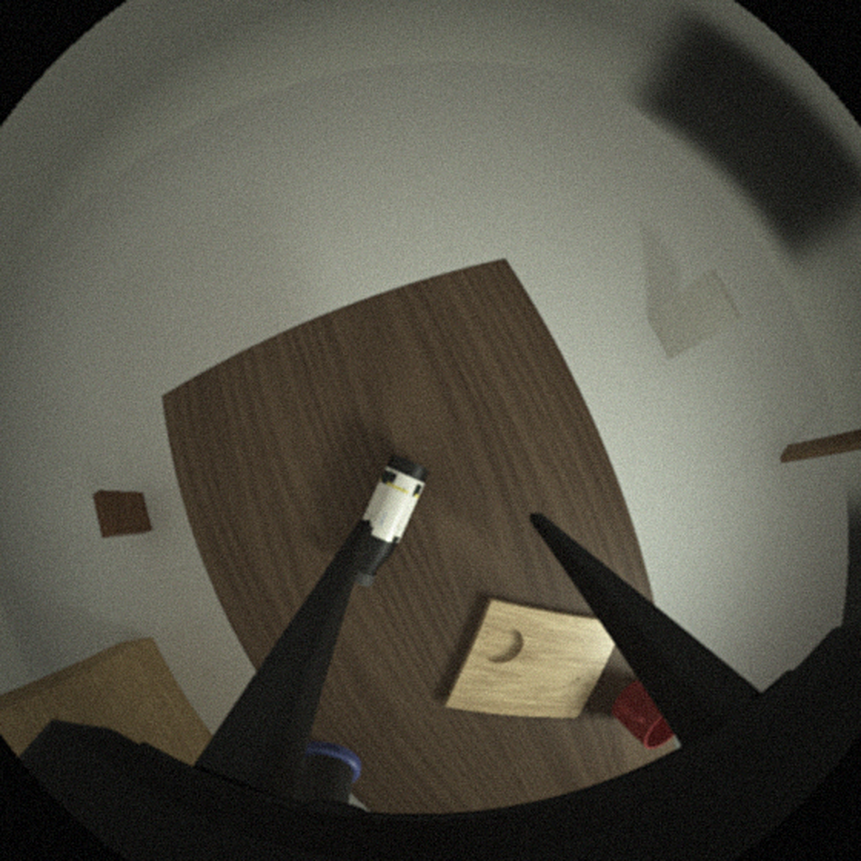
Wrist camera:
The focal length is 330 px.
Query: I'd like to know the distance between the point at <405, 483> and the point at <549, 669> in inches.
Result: 12.2
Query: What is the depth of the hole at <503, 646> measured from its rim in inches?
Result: 0.3
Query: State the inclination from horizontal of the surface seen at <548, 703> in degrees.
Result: 0
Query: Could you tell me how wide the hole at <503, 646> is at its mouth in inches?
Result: 2.0
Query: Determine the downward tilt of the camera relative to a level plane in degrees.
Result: 79
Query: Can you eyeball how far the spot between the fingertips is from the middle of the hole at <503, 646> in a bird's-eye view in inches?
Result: 8.1
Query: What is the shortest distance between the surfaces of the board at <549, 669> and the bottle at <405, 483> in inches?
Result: 5.0
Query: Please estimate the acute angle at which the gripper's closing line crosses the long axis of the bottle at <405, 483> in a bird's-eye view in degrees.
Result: 65
